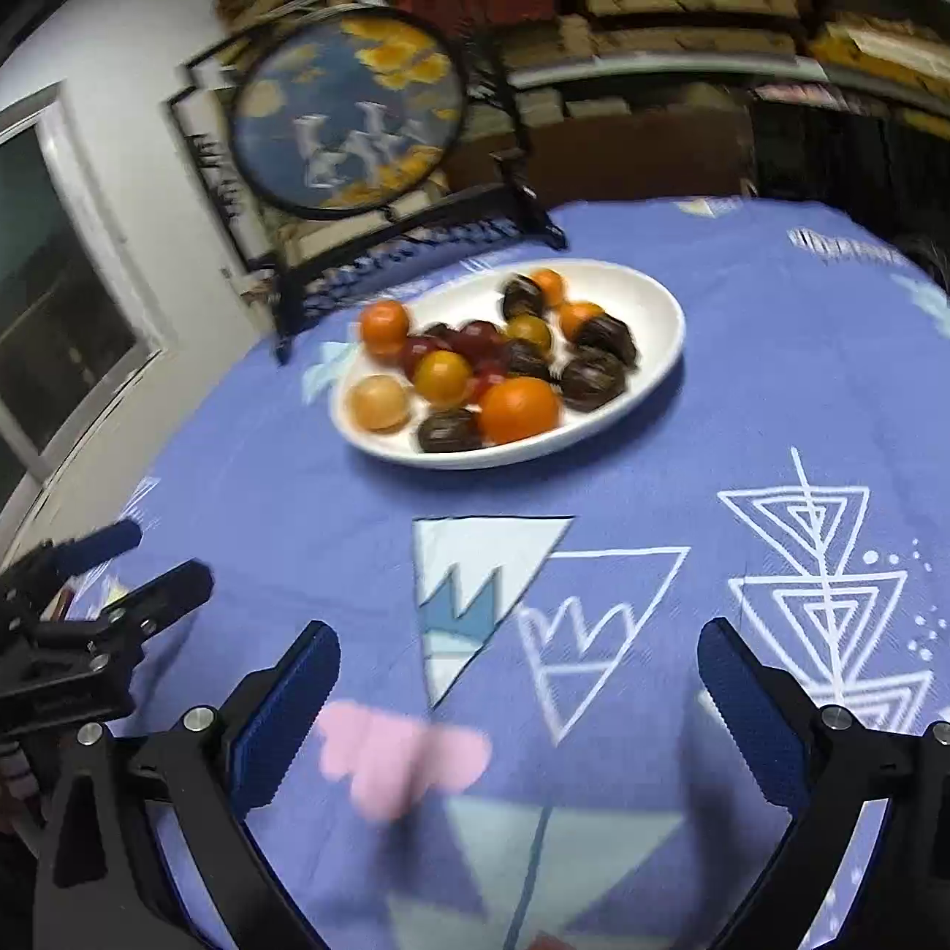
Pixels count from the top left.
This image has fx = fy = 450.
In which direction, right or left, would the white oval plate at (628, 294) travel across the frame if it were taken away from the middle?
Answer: right
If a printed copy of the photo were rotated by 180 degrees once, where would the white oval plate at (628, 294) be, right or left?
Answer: left
